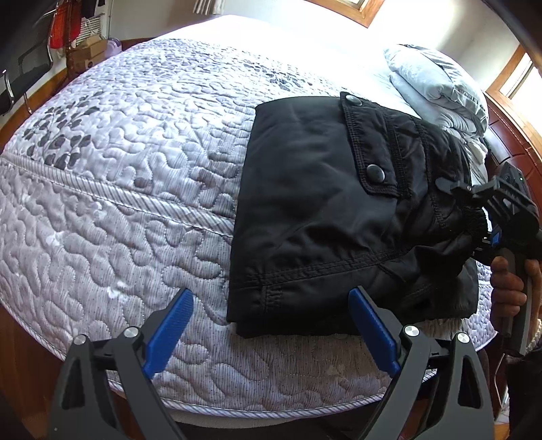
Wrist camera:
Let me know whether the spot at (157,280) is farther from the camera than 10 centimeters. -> Yes
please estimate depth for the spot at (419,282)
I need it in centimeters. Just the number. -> 12.0
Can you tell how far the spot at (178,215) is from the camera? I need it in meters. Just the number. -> 0.158
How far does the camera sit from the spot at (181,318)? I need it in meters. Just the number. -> 0.099
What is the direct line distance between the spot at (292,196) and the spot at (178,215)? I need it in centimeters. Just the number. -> 9.3
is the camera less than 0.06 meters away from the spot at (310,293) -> No
